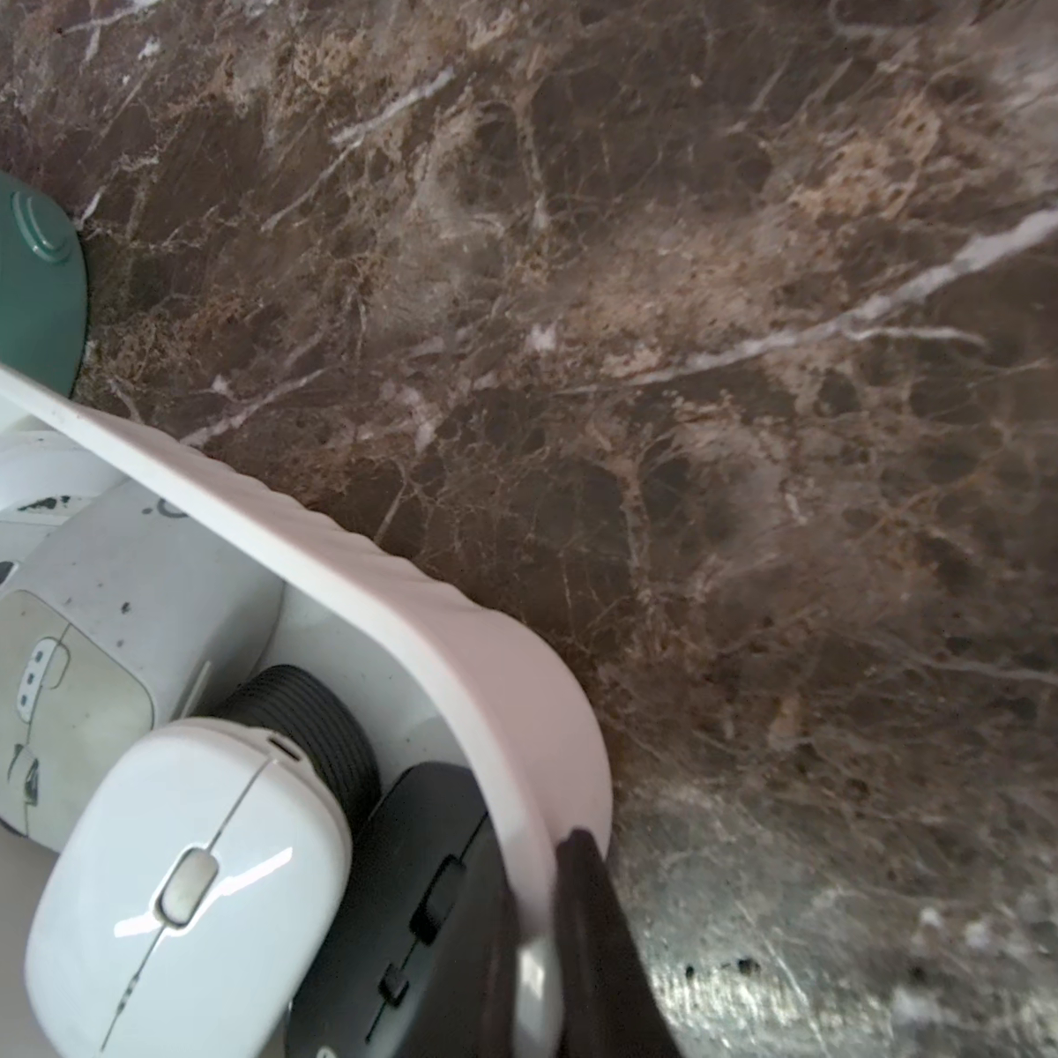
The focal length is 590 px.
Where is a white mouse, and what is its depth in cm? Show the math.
Pixel: (189, 905)
Endpoints: (65, 844), (308, 965)
Span in pixels = sqrt((308 - 65)**2 + (965 - 844)**2) = 271 px
Real span ~ 5.8 cm
Distance = focal length * real span / span in pixels = 590 * 5.8 / 271 = 12.6 cm
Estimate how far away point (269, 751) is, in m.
0.126
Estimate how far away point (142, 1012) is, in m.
0.119
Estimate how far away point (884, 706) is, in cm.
12.6
